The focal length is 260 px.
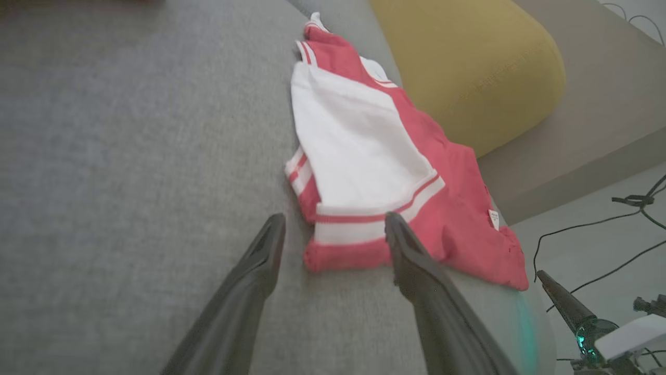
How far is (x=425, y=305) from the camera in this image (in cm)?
7.1

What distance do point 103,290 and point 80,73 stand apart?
0.080 metres

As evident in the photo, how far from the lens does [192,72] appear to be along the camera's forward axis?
0.125m

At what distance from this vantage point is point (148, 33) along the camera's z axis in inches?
4.62

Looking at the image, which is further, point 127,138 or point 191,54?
point 191,54

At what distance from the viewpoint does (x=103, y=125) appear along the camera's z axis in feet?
0.291

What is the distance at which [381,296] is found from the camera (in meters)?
0.155

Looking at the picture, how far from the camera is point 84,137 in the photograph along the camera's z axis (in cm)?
8.3

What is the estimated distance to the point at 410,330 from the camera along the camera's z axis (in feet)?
0.538

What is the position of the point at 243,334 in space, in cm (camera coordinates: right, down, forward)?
(-2.3, 3.5, 6.6)

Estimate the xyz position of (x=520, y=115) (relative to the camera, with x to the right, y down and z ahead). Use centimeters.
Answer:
(50.6, -22.4, 67.2)

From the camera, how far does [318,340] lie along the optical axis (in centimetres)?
11.6

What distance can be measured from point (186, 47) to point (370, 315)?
6.92 inches

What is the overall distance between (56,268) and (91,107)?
0.188 ft

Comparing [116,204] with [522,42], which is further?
[522,42]

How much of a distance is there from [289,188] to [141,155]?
0.066m

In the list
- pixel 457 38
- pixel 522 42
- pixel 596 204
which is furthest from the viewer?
pixel 596 204
